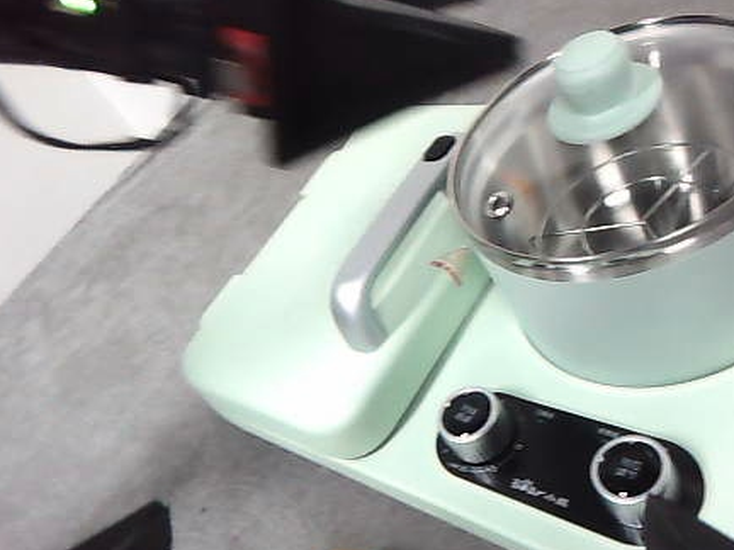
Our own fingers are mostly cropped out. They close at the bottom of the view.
Compute the lateral displacement of the steamer located at (665, 260) from the center of the fingertips.
(A) left 10.0 centimeters (B) right 10.0 centimeters
B
Robot, how far forward along the tool axis is the steamer located at (665, 260) from your fingertips?
(A) 33.0 centimeters (B) 10.4 centimeters (C) 18.5 centimeters
C
